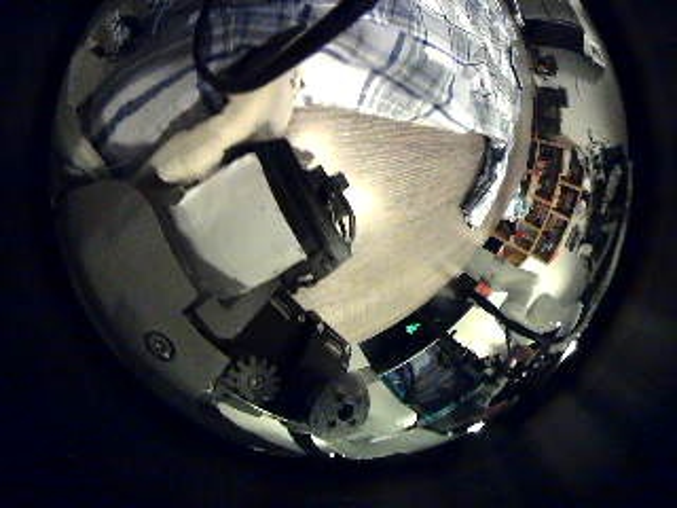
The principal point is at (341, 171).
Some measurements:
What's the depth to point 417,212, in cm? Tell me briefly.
From the lens, point 417,212 is about 10.5 cm away.
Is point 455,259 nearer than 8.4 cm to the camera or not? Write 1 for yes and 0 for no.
0
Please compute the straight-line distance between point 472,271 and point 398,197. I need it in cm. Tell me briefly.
The Euclidean distance from point 472,271 to point 398,197 measures 50.3 cm.
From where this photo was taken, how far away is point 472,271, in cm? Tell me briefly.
Point 472,271 is at a depth of 32.5 cm.
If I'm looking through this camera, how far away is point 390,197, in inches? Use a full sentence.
Seen from the camera, point 390,197 lies at a depth of 3.5 in.
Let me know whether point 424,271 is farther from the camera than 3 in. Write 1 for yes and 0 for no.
1
